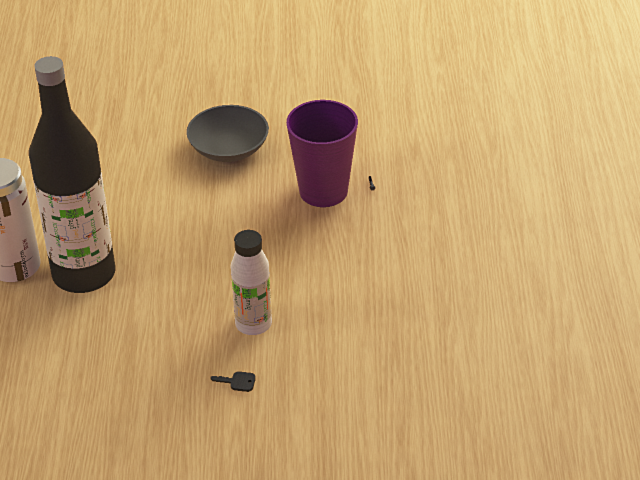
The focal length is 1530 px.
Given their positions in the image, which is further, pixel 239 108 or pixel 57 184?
pixel 239 108

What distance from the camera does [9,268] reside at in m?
1.778

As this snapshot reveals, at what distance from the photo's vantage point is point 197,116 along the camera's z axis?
1980 millimetres

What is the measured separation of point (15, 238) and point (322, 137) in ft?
1.318

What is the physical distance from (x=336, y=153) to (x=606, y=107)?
0.422 meters

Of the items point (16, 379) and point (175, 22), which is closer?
point (16, 379)

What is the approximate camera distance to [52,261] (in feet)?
5.803

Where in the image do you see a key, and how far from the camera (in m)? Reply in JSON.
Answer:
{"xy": [238, 381], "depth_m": 1.674}

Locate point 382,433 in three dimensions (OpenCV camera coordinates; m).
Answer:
(0.066, 0.206, 1.621)

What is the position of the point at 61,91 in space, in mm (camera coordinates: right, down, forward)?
(-275, -158, 1622)

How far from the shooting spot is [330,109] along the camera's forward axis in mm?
1872

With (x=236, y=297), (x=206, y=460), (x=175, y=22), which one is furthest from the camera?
(x=175, y=22)

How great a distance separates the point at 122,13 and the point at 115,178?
0.371 m

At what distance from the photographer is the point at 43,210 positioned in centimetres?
171.4

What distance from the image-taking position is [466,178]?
1.926 metres

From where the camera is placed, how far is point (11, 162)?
5.681 feet

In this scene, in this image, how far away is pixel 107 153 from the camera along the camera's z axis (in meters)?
1.975

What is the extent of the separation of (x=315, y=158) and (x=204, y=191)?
171 mm
